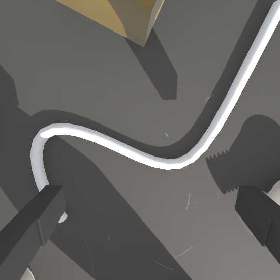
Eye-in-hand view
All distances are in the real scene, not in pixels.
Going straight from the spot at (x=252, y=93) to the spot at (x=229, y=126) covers 23 millimetres.
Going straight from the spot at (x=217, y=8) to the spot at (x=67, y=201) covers 150 millimetres.
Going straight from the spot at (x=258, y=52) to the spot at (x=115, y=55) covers 78 millimetres.
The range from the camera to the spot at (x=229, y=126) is 116 millimetres.
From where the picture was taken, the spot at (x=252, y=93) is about 110 millimetres away.
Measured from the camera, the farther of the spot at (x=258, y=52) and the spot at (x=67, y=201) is the spot at (x=67, y=201).
